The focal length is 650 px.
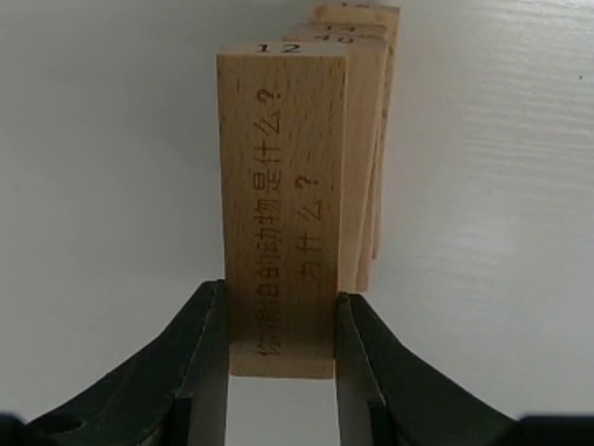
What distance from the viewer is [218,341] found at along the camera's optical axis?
0.116 m

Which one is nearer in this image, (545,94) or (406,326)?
(545,94)

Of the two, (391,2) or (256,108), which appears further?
(391,2)

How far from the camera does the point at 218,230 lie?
240mm

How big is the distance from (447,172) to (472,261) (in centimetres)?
3.4

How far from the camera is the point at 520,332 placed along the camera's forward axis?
0.235 metres

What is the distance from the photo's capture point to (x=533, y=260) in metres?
0.223

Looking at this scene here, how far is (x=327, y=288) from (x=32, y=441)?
10.3 cm

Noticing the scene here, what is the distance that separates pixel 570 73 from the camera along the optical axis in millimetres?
196

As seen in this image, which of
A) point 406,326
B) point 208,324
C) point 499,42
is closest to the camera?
point 208,324

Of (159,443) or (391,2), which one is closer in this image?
(159,443)

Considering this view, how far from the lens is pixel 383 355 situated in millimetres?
99

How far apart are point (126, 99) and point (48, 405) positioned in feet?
0.495

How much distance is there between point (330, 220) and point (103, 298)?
0.517ft

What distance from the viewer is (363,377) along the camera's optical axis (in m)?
0.093

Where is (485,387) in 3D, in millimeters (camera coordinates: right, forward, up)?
(71, 247, -62)

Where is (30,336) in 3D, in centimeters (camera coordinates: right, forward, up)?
(-11.4, 27.8, -4.8)

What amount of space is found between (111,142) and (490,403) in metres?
0.173

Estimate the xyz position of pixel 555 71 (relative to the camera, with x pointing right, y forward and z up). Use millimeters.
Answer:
(79, 197, 46)

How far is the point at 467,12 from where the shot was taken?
0.639 ft

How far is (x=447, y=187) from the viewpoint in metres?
0.218

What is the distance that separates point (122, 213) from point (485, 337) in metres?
0.142

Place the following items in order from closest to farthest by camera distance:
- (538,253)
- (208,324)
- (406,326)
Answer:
(208,324) → (538,253) → (406,326)
